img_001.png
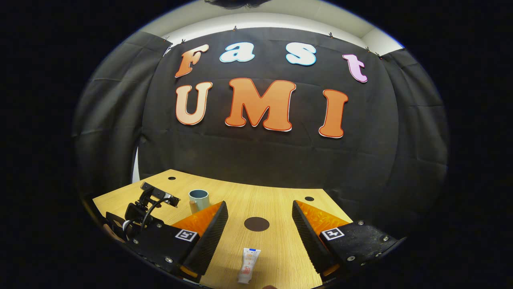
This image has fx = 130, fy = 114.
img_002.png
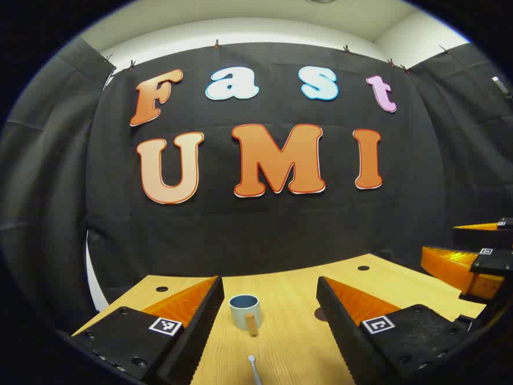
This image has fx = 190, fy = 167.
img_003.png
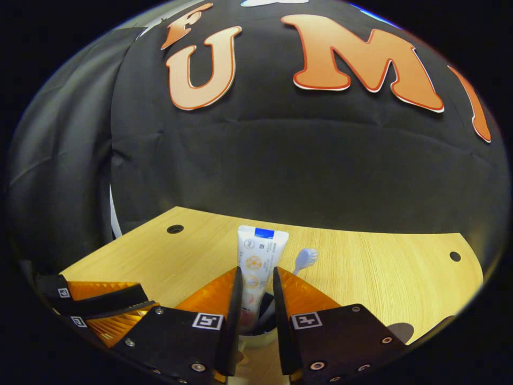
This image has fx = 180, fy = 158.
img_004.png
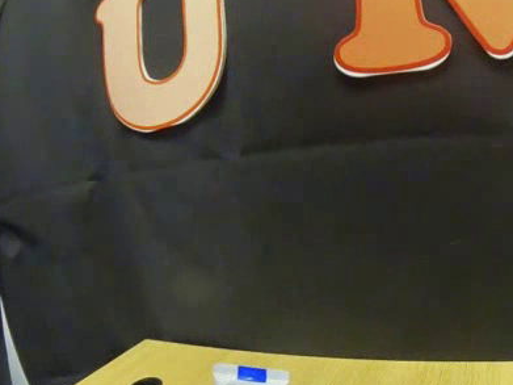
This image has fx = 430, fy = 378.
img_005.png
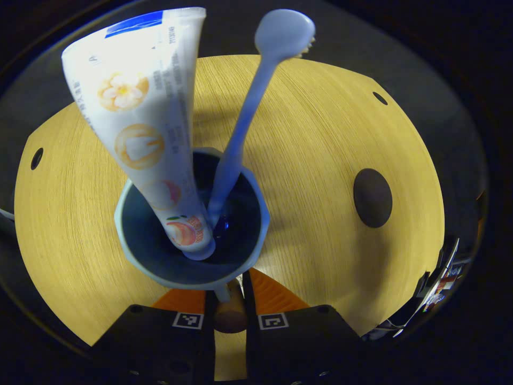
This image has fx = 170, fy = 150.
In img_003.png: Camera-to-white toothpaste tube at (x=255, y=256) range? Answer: about 0.142m
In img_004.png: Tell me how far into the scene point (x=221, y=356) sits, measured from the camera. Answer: about 0.558m
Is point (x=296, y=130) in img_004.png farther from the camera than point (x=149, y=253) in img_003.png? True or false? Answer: true
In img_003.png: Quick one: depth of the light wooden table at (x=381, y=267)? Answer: about 0.235m
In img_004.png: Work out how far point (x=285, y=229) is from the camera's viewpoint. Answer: about 0.493m
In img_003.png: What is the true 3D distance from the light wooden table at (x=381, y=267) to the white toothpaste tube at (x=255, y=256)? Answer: about 0.276m
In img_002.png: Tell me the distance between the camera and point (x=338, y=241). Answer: about 0.790m
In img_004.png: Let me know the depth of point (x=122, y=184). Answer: about 0.650m
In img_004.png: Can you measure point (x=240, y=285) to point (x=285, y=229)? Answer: about 0.125m
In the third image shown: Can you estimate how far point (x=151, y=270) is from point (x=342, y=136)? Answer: about 0.511m
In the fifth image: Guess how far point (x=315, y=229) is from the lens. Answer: about 0.194m
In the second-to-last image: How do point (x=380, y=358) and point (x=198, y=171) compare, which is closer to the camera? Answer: point (x=380, y=358)
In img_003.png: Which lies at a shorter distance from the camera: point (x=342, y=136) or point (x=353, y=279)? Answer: point (x=353, y=279)
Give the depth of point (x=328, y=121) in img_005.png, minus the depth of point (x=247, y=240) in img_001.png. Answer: -0.056m
